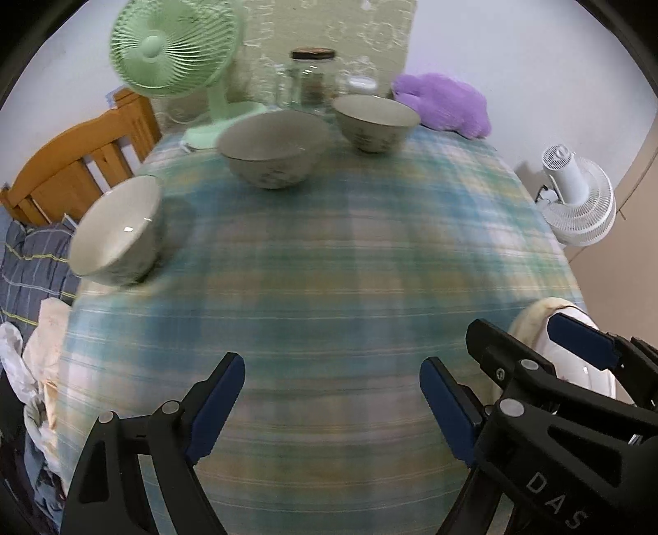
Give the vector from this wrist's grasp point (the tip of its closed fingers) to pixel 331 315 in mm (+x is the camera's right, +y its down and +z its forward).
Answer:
(0, -12, 74)

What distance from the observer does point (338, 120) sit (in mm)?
274

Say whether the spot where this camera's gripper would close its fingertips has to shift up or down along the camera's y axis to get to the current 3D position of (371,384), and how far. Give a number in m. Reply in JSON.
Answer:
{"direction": "down", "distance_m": 0.039}

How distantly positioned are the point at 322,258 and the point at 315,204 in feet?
0.236

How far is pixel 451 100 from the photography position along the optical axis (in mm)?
336

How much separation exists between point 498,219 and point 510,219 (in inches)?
1.12

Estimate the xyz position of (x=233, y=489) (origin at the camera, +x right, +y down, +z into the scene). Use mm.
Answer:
(-73, 150, 132)

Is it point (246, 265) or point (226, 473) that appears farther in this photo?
point (246, 265)

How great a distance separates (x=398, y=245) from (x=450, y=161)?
0.223 m

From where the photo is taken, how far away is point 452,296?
220 mm

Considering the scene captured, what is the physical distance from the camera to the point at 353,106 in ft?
0.986

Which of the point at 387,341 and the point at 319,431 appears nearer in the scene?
the point at 319,431

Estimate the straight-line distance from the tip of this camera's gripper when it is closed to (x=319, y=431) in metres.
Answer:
0.076

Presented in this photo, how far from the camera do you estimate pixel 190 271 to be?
216mm

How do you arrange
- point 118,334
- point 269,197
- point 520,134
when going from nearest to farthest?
point 118,334
point 269,197
point 520,134

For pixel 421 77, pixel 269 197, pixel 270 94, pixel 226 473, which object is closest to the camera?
pixel 226 473

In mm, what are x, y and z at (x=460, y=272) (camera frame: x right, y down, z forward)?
(131, -15, 234)

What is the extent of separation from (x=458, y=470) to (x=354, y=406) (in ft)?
0.353

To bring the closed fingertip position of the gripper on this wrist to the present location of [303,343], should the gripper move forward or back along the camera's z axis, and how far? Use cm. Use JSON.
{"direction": "forward", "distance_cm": 6.2}

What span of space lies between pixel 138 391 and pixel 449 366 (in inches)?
10.58

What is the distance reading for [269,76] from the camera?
14.06 inches

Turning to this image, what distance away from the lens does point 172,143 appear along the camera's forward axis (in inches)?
13.38

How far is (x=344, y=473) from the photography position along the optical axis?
5.77 inches

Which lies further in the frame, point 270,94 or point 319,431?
point 270,94

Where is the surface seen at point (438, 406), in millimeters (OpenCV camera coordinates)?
(43, 48, 88)

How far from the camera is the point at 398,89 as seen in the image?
0.360 meters

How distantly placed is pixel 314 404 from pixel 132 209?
264 millimetres
